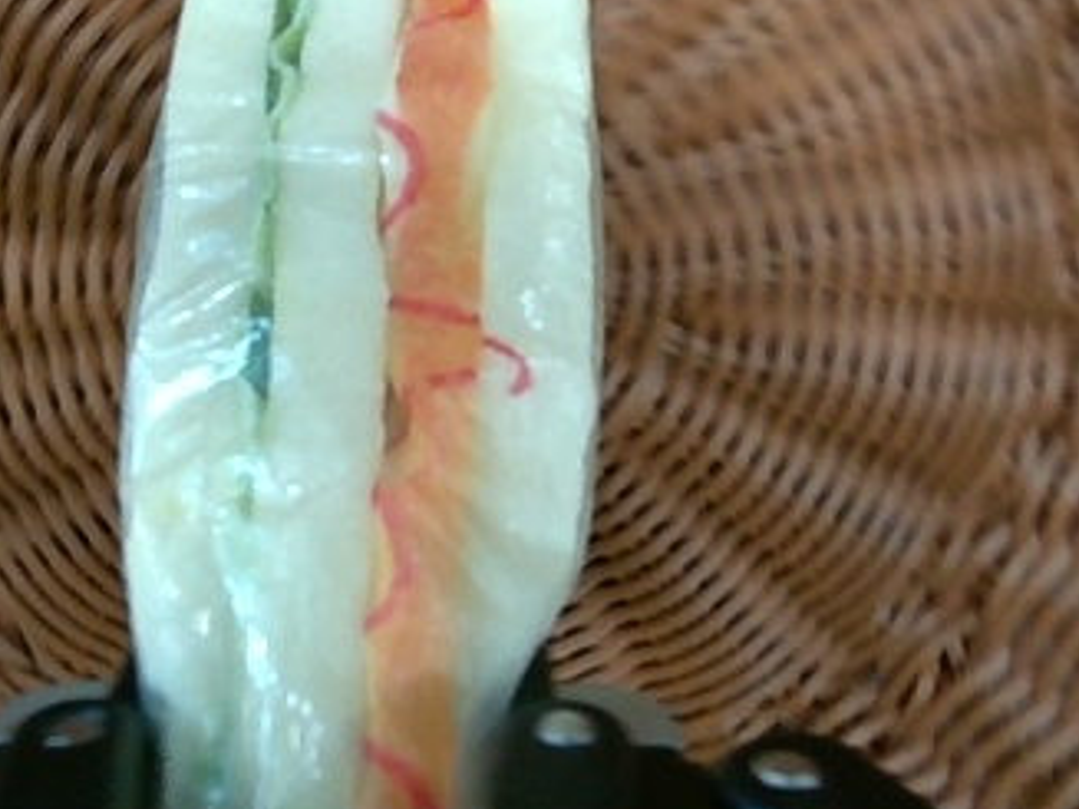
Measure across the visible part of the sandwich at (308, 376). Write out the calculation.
True span ≈ 4.9 cm
Opposite edges: (127, 376), (598, 376)
Apparent span = 598 − 127 = 471 px
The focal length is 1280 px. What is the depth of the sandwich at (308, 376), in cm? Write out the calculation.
Distance from the camera = focal length × true span ÷ apparent span = 1280 × 4.9 ÷ 471 = 13.3 cm
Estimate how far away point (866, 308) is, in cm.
21.8
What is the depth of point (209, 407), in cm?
13.0
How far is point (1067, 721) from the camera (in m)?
0.207
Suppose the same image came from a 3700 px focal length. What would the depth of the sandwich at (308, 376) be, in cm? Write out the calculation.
Distance from the camera = focal length × true span ÷ apparent span = 3700 × 4.9 ÷ 471 = 38.5 cm
